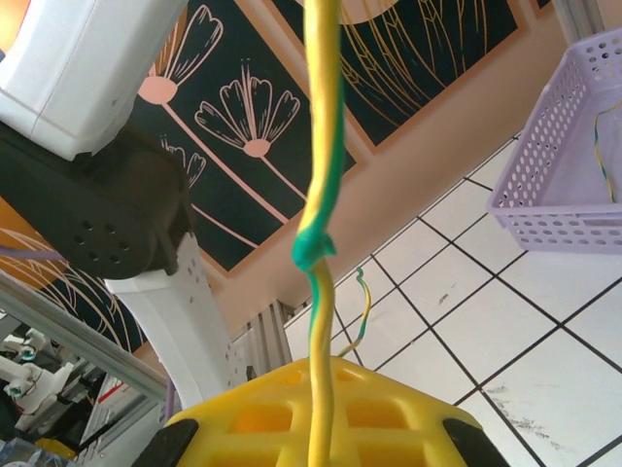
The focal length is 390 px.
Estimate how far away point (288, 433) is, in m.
0.061
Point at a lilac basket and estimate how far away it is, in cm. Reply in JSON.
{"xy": [549, 197], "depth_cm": 48.0}
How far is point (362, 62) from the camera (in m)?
0.613
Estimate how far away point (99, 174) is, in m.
0.233
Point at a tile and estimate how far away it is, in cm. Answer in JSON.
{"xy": [558, 394], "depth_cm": 33.2}
